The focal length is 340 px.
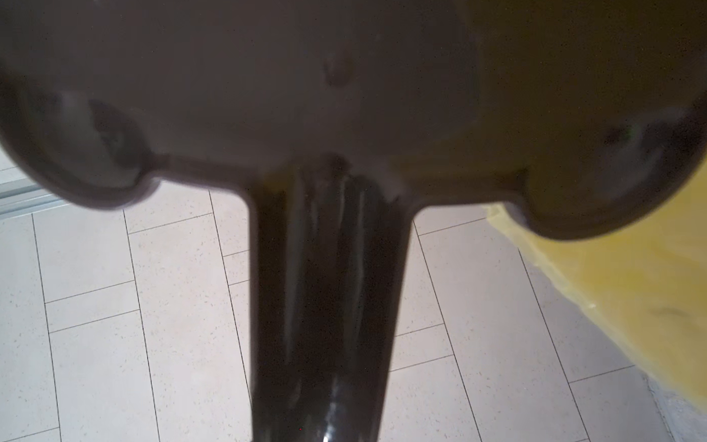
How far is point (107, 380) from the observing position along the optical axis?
0.370m

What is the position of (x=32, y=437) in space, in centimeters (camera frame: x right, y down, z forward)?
(-40.1, 25.0, 33.8)

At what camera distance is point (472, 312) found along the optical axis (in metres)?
0.448

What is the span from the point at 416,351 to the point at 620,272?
0.363 metres

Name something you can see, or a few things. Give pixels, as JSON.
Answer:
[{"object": "brown dustpan", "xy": [202, 50]}]

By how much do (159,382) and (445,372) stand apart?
36.0 cm

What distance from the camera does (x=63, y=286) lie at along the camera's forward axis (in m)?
0.395

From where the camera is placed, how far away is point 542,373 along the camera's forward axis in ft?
1.420

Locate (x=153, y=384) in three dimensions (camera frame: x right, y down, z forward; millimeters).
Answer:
(-253, 193, 376)

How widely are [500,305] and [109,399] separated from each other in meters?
0.510

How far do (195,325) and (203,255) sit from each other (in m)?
0.087

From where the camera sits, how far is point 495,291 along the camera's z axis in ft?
1.506

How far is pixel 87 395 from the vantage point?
36.1cm

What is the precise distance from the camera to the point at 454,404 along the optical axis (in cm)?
41.0

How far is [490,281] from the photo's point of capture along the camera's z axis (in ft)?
1.517
